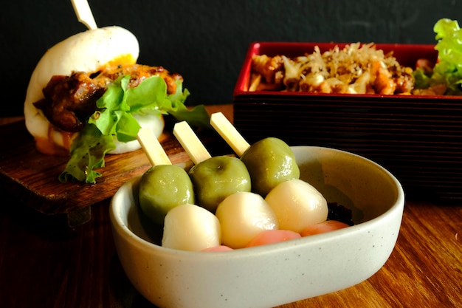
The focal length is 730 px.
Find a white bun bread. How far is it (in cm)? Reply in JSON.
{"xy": [80, 60], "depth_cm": 48.4}
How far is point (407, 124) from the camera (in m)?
0.44
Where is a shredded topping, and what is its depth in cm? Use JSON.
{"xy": [333, 72], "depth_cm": 50.6}
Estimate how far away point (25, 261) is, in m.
0.42
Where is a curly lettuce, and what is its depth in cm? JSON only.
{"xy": [124, 122], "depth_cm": 47.1}
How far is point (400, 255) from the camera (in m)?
0.41
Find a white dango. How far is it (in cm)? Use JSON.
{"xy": [297, 204], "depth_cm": 36.9}
